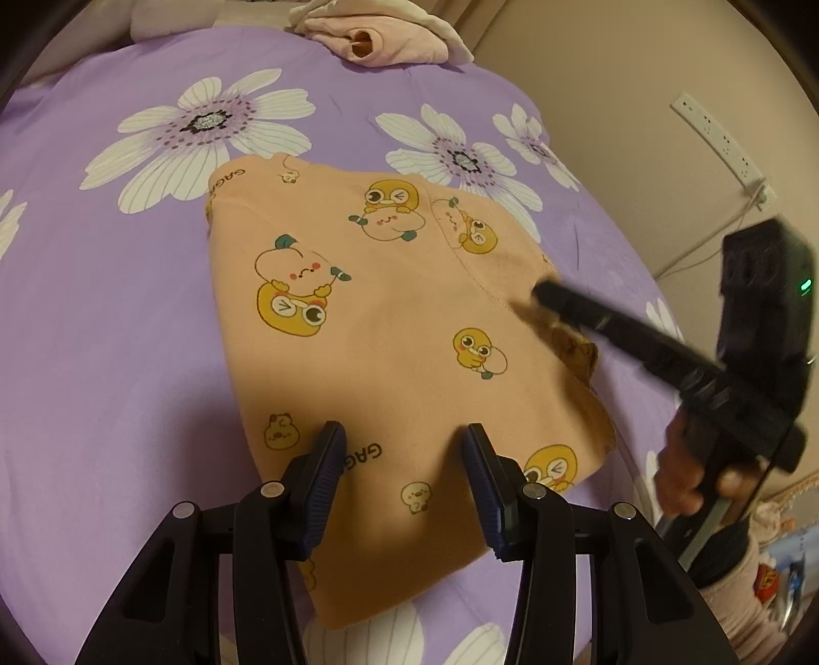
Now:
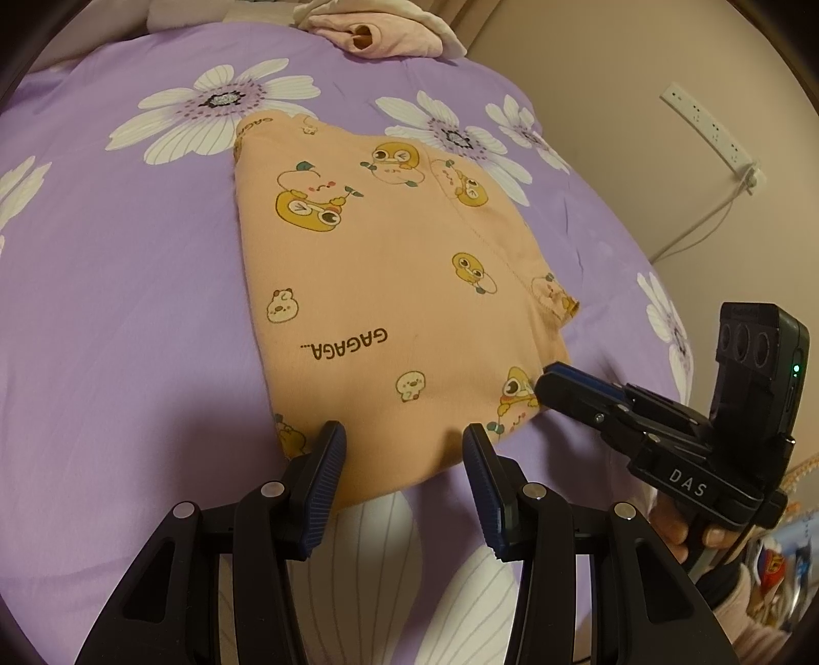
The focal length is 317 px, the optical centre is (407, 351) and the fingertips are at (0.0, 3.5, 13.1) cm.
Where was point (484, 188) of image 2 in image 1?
[492, 228]
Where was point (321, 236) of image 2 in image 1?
[307, 341]
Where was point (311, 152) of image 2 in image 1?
[293, 209]
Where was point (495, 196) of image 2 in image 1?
[505, 232]
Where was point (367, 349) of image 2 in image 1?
[363, 465]
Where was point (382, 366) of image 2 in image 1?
[381, 481]
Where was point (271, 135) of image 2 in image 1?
[244, 194]
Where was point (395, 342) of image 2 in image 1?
[392, 454]
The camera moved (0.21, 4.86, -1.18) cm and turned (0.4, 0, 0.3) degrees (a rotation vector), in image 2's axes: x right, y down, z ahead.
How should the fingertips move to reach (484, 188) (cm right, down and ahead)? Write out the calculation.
Match in image 1: (492, 228)
Lens distortion: too large to triangulate
Estimated depth: about 21.0 cm
Right of the camera: about 5.8 cm
Down from the camera: about -12.2 cm
From the fingertips = (right, down, depth) - fingertips = (5.8, -12.2, 21.0) - (0.0, 3.5, 13.1) = (5.8, -15.7, 7.9) cm
Is that point where the fingertips would close? no
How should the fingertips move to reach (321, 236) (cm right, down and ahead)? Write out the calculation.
Match in image 1: (307, 341)
Lens distortion: too large to triangulate
Estimated depth: about 13.2 cm
Right of the camera: about -3.8 cm
Down from the camera: about -5.2 cm
From the fingertips = (right, down, depth) - fingertips = (-3.8, -5.2, 13.2) - (0.0, 3.5, 13.1) = (-3.8, -8.7, 0.1) cm
Is that point where the fingertips would close? no
